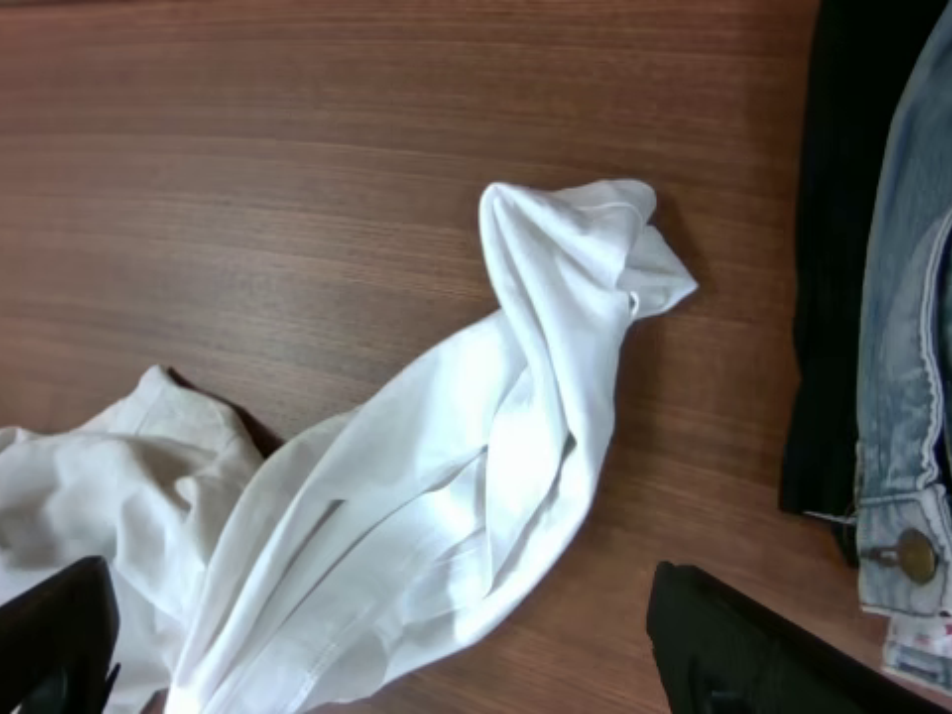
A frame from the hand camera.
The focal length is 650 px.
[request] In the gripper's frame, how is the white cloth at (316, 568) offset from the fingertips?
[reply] It's 1.5 inches left, 5.8 inches down and 6.4 inches forward in the gripper's frame.
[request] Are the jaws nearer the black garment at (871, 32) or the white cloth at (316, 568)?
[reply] Closer one's the white cloth.
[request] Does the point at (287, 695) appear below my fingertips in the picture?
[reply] Yes.
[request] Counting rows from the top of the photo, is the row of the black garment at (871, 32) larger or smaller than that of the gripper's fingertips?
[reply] The row number is smaller for the black garment at (871, 32).
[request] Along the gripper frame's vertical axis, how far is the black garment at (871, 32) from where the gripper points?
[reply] It's 3.3 inches up.
